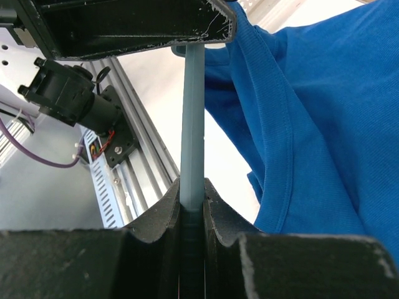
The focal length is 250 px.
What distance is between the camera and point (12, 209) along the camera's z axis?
593 millimetres

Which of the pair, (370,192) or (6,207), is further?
(6,207)

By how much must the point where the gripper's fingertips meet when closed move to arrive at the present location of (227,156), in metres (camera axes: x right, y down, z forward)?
(0.040, -0.015, 0.161)

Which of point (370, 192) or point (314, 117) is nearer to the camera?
point (370, 192)

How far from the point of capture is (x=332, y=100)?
20.7cm

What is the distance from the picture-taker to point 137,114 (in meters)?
0.448

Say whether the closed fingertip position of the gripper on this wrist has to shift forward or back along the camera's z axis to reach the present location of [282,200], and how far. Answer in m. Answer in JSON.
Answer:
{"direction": "forward", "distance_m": 0.057}

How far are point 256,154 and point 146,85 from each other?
1.004 feet

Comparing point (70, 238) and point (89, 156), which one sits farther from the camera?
point (89, 156)

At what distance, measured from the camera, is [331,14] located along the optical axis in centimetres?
30.0

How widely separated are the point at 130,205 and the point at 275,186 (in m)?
0.241

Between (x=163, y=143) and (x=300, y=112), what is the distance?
234mm

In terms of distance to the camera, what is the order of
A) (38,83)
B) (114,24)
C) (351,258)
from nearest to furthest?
1. (351,258)
2. (114,24)
3. (38,83)

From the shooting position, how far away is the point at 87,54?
0.113 m

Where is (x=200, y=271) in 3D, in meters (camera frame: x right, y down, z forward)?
(0.001, 0.045, 0.091)

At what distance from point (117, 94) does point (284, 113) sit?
0.395m

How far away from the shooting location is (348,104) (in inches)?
7.71

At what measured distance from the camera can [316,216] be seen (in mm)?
193

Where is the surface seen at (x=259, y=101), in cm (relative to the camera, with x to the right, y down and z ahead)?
(4.5, -3.8, 18.4)

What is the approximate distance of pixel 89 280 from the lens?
0.098 feet

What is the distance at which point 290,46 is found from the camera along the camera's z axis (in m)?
0.270

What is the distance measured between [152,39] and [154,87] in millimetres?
348

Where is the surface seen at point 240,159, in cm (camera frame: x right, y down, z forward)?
(5.1, 0.9, 29.8)

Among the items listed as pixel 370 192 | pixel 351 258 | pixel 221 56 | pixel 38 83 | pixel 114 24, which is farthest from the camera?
pixel 38 83

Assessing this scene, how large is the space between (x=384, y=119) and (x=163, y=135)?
0.288 metres

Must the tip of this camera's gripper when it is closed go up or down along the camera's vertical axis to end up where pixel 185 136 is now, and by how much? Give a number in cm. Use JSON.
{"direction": "up", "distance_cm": 2.7}

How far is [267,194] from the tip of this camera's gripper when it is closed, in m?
0.090
